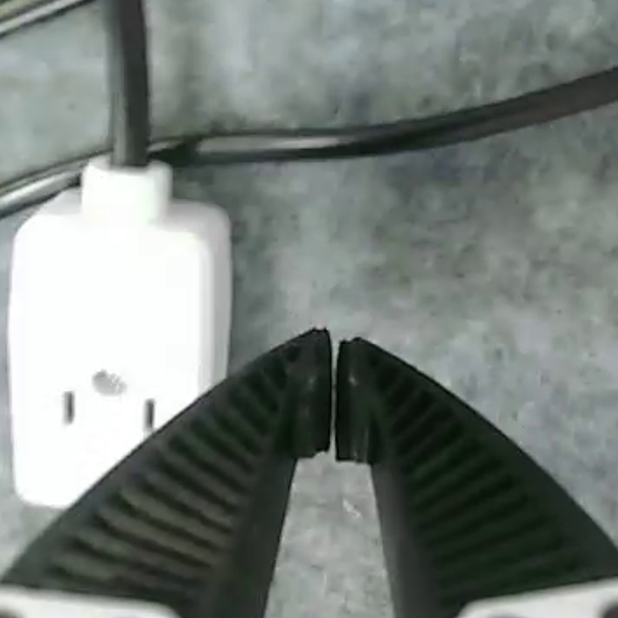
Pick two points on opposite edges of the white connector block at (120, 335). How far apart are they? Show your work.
Actual span ≈ 3.3 cm
Opposite edges: (10, 331), (228, 339)
Apparent span = √((228 − 10)² + (339 − 331)²) = 218 px
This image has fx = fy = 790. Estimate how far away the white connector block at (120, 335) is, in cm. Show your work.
Depth = focal length × actual span / apparent span = 790 × 3.3 / 218 = 12.0 cm
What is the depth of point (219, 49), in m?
0.13
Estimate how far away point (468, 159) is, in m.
0.13
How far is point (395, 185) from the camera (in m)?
0.13
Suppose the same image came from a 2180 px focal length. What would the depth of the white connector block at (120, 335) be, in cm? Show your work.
Depth = focal length × actual span / apparent span = 2180 × 3.3 / 218 = 33.0 cm
